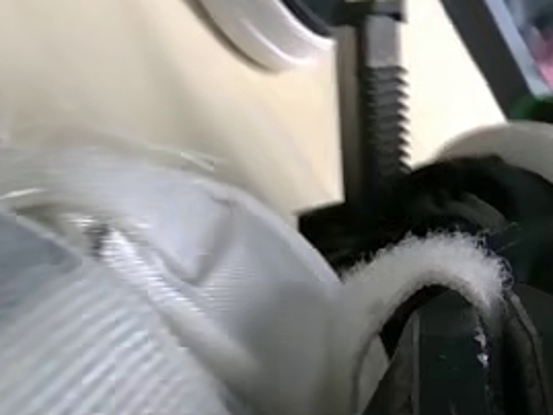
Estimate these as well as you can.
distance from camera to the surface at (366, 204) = 0.167 m
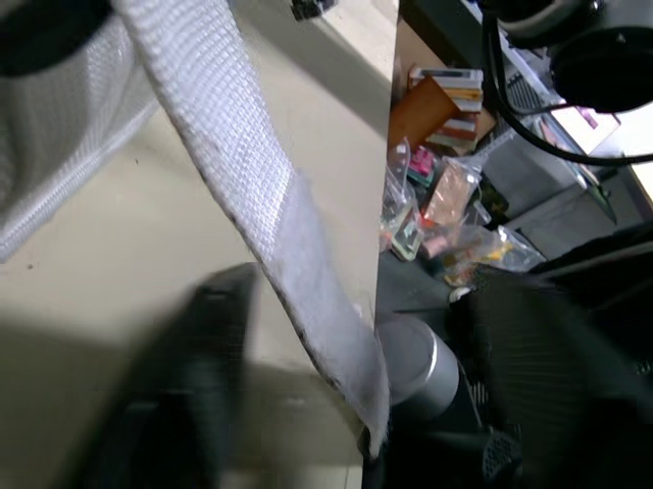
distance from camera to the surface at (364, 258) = 0.155 m
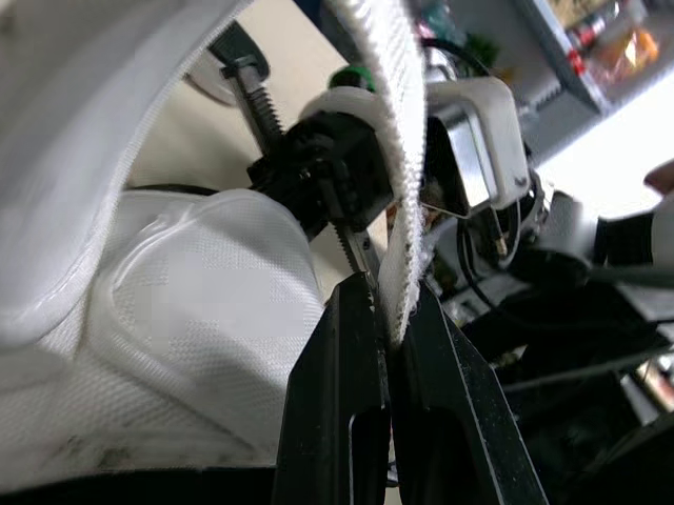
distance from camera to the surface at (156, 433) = 0.080 m
